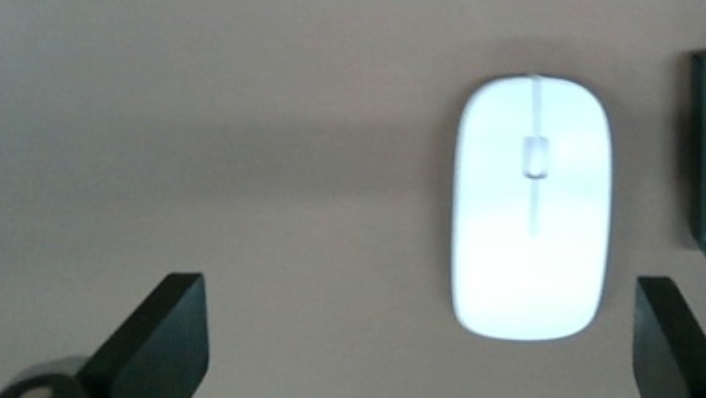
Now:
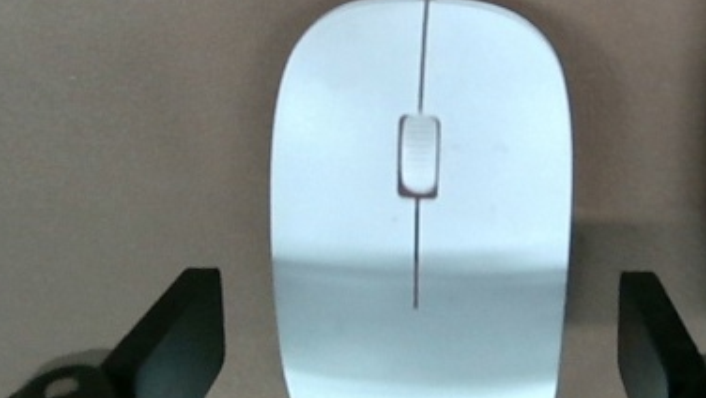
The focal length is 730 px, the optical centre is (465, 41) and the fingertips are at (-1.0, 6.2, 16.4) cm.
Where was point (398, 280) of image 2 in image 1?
[522, 224]
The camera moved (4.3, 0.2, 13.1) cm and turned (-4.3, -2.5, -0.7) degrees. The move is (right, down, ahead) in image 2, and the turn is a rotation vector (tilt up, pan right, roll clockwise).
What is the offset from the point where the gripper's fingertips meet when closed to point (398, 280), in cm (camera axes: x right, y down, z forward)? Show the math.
Match in image 1: (522, 224)
Lens distortion: small
Corrected for the turn = (522, 224) rotated by (4.3, 2.5, 0.7) degrees = (551, 168)
Disparity in x = 551 − 398 = 153 px
Pixels from centre = 551 − 465 = 86 px
Depth = (focal length × move right − pixels from centre × move ahead) ÷ disparity = (730 × 4.3 − 86 × 13.1) ÷ 153 = (3139 − 1126.6) ÷ 153 = 2012.4 ÷ 153 = 13.2 cm
Right of the camera = (x − centre x) × depth ÷ focal length = (398 − 465) × 13.2 ÷ 730 = -1.2 cm
Down from the camera = (y − centre y) × depth ÷ focal length = (280 − 41) × 13.2 ÷ 730 = 4.3 cm
From the fingertips = (right, down, depth) − fingertips = (-1.2, 4.3, 13.2) − (-1.0, 6.2, 16.4) = (-0.2, -1.9, -3.2) cm
Between the fingers? no
